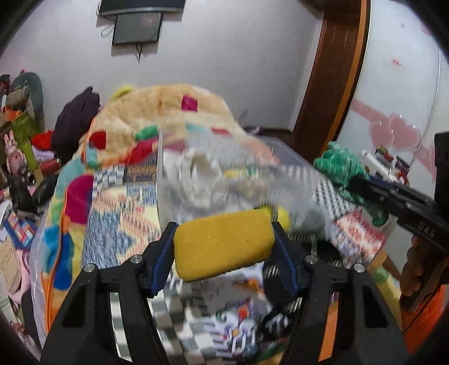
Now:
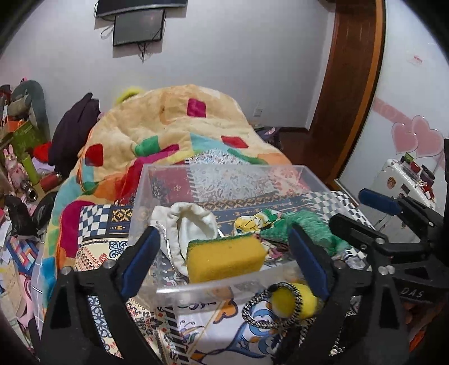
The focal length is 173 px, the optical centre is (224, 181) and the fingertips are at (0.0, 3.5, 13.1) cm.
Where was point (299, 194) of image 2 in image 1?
[275, 166]
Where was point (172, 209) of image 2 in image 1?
[188, 153]
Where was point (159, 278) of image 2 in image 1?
[175, 210]
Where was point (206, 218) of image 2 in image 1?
[213, 162]
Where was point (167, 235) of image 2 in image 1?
[182, 175]
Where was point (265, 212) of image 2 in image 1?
[247, 168]
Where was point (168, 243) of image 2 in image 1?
[184, 180]
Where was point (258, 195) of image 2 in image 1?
[242, 164]
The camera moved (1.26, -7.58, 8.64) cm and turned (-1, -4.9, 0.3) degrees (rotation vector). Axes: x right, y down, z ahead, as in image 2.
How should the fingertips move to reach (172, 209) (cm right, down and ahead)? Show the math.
In image 1: (188, 153)
Lens distortion: small
With the camera's turn undone = (188, 153) rotated by (1, 4.9, -0.3) degrees = (203, 150)
Shift in y = 150 - 209 = -59 px
Pixels from centre = 150 - 181 = -31 px
Depth = (focal length * move down - pixels from centre * move ahead) / shift = (173 * (-7.58) - (-31) * 8.64) / (-59) = (-1311.34 - (-267.84)) / (-59) = -1043.5 / (-59) = 17.7 cm
Right of the camera ~ -5.5 cm
Down from the camera ~ 3.0 cm
From the fingertips = (right, down, depth) - fingertips = (-5.5, 3.0, 17.7) - (0.0, 3.5, 13.1) = (-5.5, -0.5, 4.6) cm
Between the fingers? no
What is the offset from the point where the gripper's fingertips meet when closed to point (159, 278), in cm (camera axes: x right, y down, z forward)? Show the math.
In image 1: (175, 210)
Lens distortion: too large to triangulate
Depth ~ 16.0 cm
Right of the camera ~ -7.2 cm
Down from the camera ~ 10.8 cm
From the fingertips = (right, down, depth) - fingertips = (-7.2, 10.8, 16.0) - (0.0, 3.5, 13.1) = (-7.2, 7.3, 2.9) cm
Between the fingers? no
